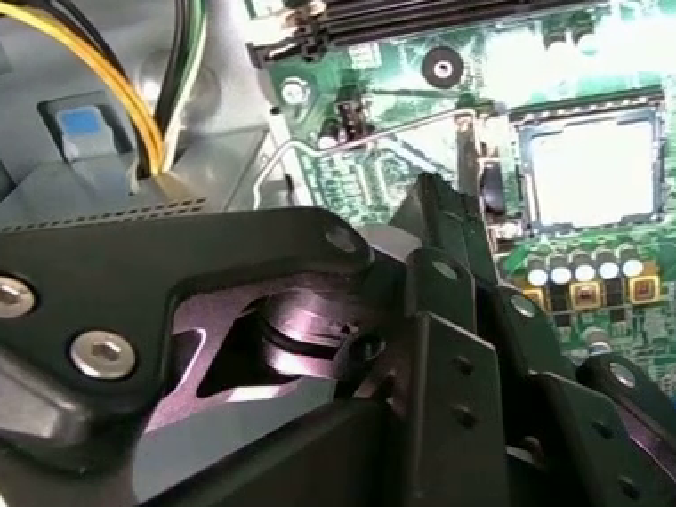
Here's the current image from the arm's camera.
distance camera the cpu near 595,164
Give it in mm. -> I'd say 198 mm.
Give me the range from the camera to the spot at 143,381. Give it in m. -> Approximately 0.072 m.
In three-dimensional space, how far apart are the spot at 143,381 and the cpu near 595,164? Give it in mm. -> roughly 162 mm
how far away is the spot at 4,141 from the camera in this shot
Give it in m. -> Maybe 0.247 m.
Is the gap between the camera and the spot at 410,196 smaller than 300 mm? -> Yes.
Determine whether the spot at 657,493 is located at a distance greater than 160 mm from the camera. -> No.
